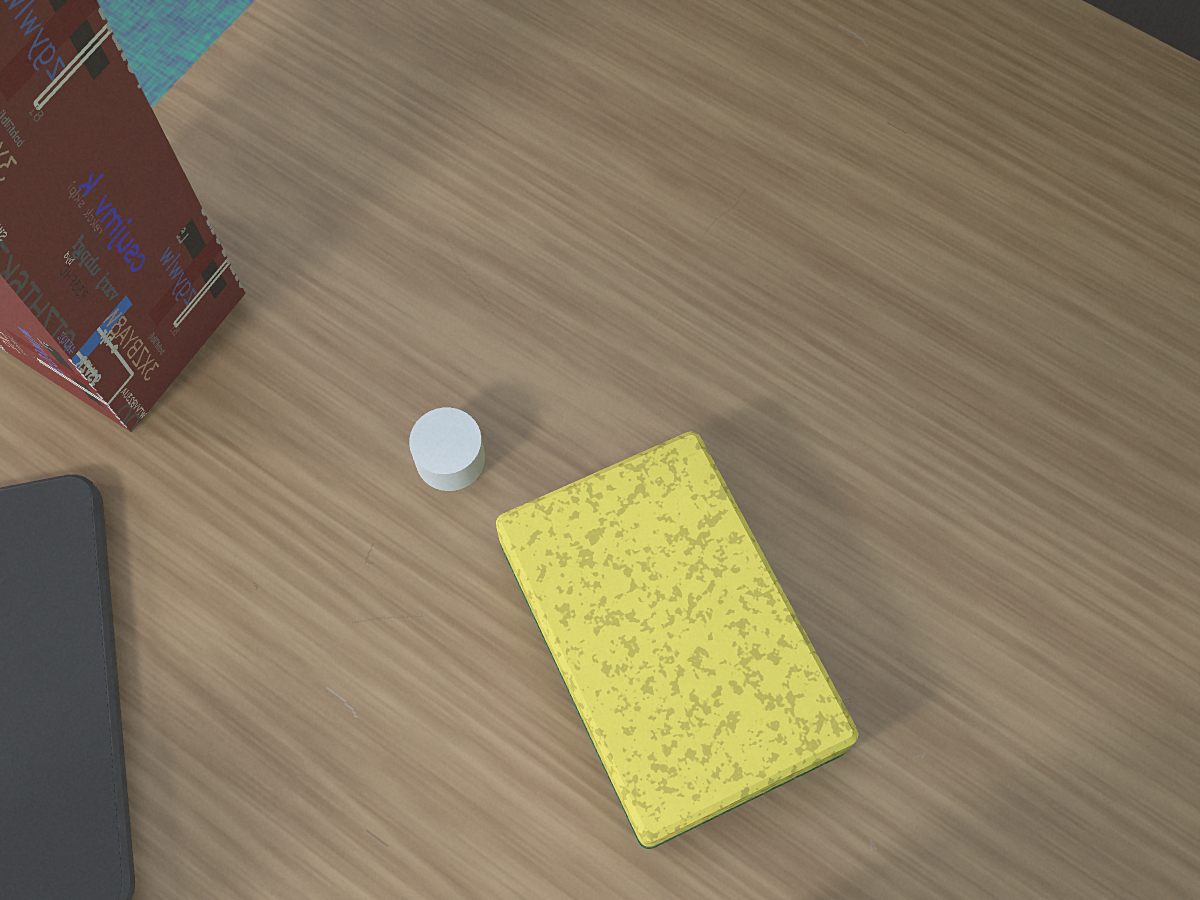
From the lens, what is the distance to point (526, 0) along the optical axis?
56.6 cm

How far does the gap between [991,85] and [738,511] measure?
21.1 cm

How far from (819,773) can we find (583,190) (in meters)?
0.228

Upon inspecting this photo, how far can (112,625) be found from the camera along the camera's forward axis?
471 mm

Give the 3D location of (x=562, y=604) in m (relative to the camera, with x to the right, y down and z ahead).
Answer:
(-0.012, 0.049, 0.449)

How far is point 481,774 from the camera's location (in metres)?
0.455

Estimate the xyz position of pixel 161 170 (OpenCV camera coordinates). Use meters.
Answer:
(-0.133, -0.085, 0.432)

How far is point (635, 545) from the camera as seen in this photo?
45.6 centimetres

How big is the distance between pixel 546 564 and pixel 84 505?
160 millimetres

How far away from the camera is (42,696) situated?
1.499 ft

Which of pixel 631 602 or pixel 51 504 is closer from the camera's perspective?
pixel 631 602

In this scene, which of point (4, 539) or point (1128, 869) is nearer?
point (1128, 869)

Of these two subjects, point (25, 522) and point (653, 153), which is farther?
point (653, 153)

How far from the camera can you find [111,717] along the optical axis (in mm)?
455

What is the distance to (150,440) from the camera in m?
0.498

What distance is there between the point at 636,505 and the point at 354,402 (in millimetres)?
112

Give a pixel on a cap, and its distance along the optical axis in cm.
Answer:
(447, 449), 47.8 cm

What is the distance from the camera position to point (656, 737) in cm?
43.4
